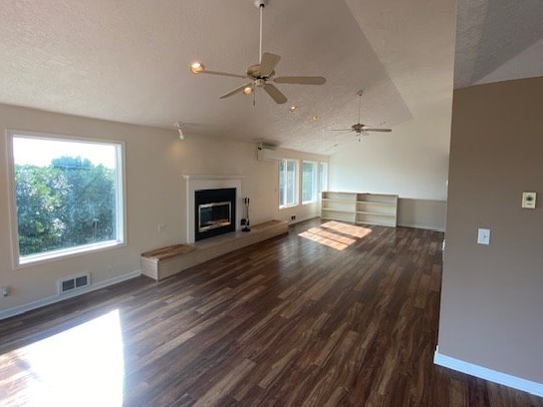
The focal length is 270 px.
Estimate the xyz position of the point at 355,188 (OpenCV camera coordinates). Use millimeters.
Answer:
(2847, -552, 9095)

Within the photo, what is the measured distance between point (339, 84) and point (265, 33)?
6.50ft

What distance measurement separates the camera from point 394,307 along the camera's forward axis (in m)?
3.44

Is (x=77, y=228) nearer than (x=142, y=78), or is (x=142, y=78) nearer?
(x=142, y=78)

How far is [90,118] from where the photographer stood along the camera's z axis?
11.9 feet

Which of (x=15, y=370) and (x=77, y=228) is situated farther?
(x=77, y=228)

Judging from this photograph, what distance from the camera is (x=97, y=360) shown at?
246 cm

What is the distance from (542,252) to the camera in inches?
80.4

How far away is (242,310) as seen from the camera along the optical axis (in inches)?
131

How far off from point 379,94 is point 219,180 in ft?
11.9

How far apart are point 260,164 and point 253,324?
14.9 feet

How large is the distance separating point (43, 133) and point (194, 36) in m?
2.28

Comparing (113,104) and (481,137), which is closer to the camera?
(481,137)

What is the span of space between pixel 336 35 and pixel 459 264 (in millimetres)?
2658

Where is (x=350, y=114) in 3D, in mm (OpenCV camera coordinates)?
(1784, -2031, 5976)

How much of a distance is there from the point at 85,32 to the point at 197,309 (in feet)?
9.85

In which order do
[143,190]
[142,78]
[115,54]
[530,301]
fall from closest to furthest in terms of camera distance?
[530,301], [115,54], [142,78], [143,190]

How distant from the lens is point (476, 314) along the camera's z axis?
232cm

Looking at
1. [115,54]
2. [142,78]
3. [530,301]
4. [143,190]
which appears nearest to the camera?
[530,301]

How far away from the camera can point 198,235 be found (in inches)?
211

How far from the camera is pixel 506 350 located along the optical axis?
7.31ft

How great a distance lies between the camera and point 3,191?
303 centimetres

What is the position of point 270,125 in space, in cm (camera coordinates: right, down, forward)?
(-1, -161, 543)
